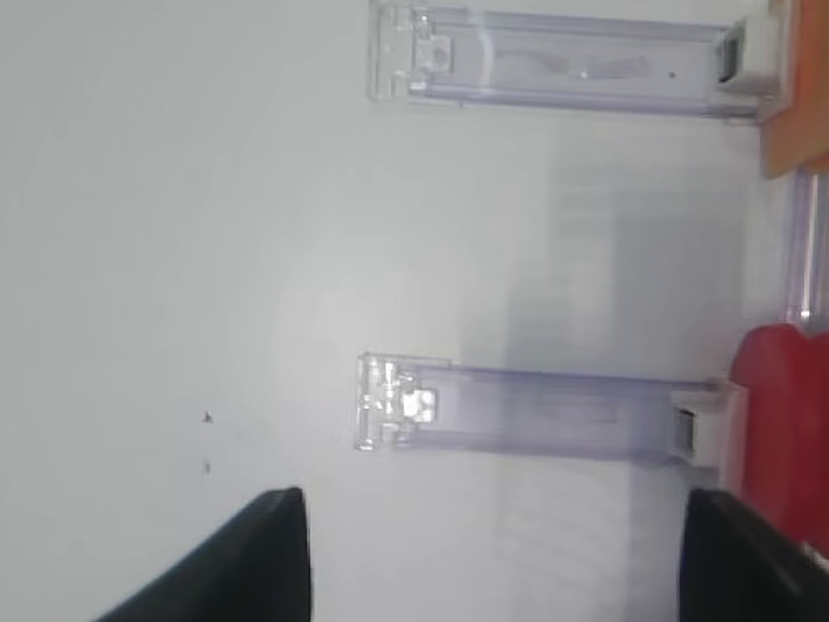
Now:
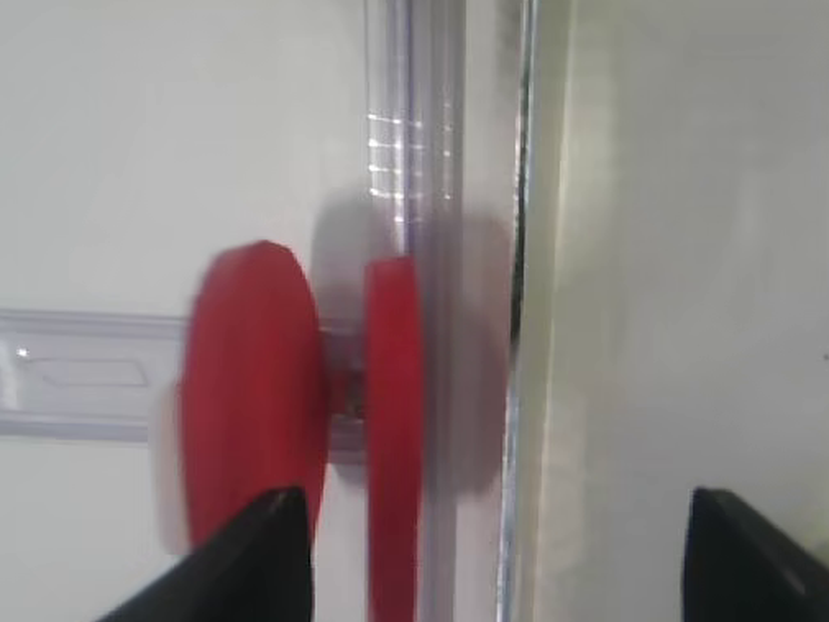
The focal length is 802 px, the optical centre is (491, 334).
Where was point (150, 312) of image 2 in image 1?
[622, 372]
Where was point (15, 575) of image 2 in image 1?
[499, 554]
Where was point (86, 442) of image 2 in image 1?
[566, 458]
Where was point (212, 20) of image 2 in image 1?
[687, 201]
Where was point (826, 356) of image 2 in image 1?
out of view
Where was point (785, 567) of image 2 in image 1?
on the gripper
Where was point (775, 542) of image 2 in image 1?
on the gripper
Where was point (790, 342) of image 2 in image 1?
out of view
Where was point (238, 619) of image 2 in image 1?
on the gripper
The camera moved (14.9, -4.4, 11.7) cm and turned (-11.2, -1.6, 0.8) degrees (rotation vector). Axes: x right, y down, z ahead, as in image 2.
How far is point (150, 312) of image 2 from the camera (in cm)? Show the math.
In image 1: (622, 372)
Lens distortion: small
With the camera's turn undone = (622, 372) rotated by (11.2, 1.6, -0.8) degrees = (646, 212)
Parallax in x = 646 − 150 = 496 px
Pixels from centre = 646 − 491 = 155 px
Depth = (focal length × move right − pixels from centre × move ahead) ÷ parallax = (802 × 14.9 − 155 × 11.7) ÷ 496 = (11949.8 − 1813.5) ÷ 496 = 10136.3 ÷ 496 = 20.4 cm
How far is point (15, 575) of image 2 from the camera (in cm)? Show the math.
In image 1: (499, 554)
Lens distortion: small
With the camera's turn undone = (499, 554) rotated by (11.2, 1.6, -0.8) degrees = (523, 392)
Parallax in x = 523 − 15 = 508 px
Pixels from centre = 523 − 491 = 32 px
Depth = (focal length × move right − pixels from centre × move ahead) ÷ parallax = (802 × 14.9 − 32 × 11.7) ÷ 508 = (11949.8 − 374.4) ÷ 508 = 11575.4 ÷ 508 = 22.8 cm
